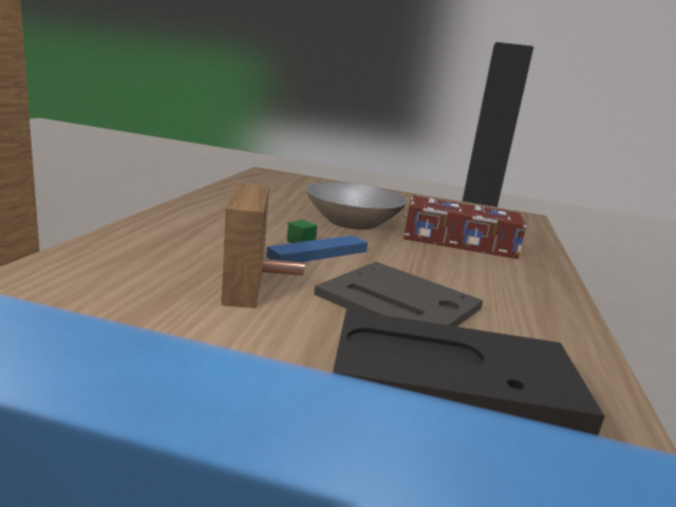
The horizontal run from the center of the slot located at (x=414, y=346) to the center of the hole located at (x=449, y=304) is 14.6 centimeters.
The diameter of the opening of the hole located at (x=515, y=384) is 1.4 centimeters.
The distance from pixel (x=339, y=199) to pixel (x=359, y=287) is 36.3 centimeters.
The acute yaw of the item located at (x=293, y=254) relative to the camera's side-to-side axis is 38°.
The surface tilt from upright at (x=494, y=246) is 0°.
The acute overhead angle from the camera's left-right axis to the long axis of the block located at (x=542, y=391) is 6°.
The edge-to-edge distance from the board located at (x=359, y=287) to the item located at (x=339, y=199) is 13.5 centimeters.
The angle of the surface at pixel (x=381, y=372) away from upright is 90°.
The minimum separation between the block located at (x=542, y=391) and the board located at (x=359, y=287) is 0.5 centimeters.
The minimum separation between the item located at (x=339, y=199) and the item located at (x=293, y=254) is 4.7 centimeters.
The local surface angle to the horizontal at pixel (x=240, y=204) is 0°.
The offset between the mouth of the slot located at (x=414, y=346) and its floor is 0.5 centimeters.
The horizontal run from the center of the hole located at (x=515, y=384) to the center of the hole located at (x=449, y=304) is 17.9 centimeters.
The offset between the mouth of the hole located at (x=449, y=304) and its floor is 0.7 centimeters.
